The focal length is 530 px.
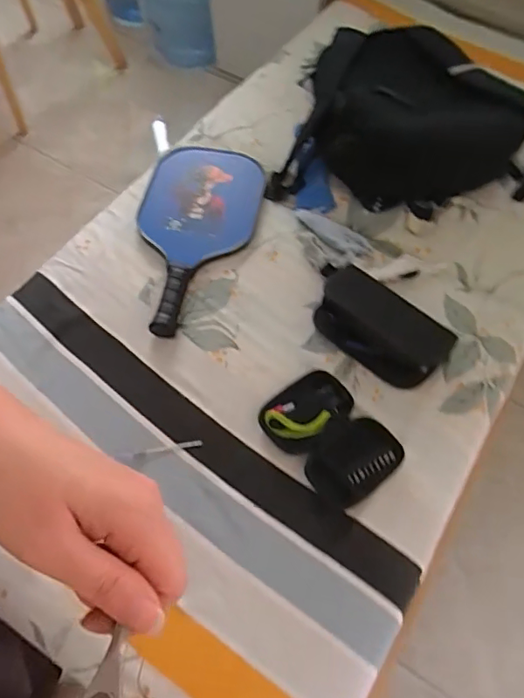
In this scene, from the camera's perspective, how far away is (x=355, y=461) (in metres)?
0.682

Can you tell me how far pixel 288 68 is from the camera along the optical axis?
3.867ft

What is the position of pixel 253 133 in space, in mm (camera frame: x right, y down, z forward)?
(-13, -412, 1028)

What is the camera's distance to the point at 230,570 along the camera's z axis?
614 mm

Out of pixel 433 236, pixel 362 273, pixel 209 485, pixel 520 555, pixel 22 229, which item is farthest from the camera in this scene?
pixel 22 229

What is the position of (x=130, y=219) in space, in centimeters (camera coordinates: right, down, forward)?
(-22.1, -22.0, 92.8)

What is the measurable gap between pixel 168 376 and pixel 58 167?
1.077m

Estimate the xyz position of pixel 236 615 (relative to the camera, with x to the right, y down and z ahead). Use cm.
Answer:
(-2.8, 30.2, 59.9)

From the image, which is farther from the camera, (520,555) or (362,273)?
(520,555)

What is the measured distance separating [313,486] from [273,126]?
2.305ft

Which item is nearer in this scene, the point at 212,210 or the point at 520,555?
the point at 212,210

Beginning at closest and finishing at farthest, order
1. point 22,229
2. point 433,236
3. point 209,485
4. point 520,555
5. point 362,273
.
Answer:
point 209,485 < point 362,273 < point 433,236 < point 520,555 < point 22,229

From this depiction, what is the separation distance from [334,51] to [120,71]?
1.024 meters

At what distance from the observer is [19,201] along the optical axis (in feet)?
4.939

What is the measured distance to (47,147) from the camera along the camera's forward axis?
1.604 metres

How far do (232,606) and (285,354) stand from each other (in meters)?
0.343

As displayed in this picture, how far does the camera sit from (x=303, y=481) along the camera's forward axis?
0.681 metres

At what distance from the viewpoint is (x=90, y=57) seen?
5.803 ft

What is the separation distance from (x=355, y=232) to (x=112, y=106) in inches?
46.68

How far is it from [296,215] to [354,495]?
49.2 centimetres

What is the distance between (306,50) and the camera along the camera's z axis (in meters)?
1.182

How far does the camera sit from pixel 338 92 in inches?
39.27
